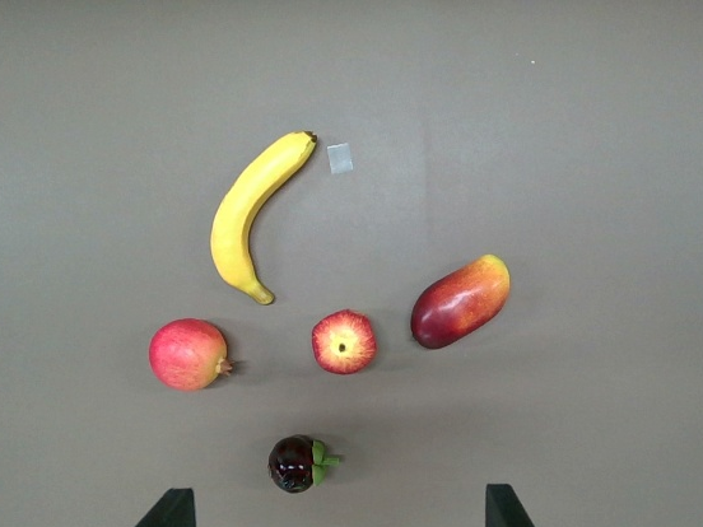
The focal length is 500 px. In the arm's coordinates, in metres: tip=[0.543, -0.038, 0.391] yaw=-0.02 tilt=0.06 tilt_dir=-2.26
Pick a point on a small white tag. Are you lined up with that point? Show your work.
Small white tag: pixel (340, 159)
Going straight down, the gripper lands at: (378, 319)
Gap right in the picture ≈ -0.040 m
Gap up in the picture ≈ 0.176 m
Picture right, in the arm's axes = (cos(yaw), sin(yaw)) = (cos(-0.02), sin(-0.02)) = (1.000, -0.020)
Picture up, in the arm's axes = (-sin(yaw), cos(yaw)) = (0.020, 1.000)
Move = gap right × picture right + gap up × picture up = -0.040 × (1.000, -0.020) + 0.176 × (0.020, 1.000) = (-0.036, 0.177) m
Goal = tip + move = (0.543, -0.038) + (-0.036, 0.177) = (0.507, 0.139) m
Distance to move = √((-0.036)² + 0.177²) = 0.181 m
Lined up (within 0.02 m)? 0.181 ≥ 0.02, so no
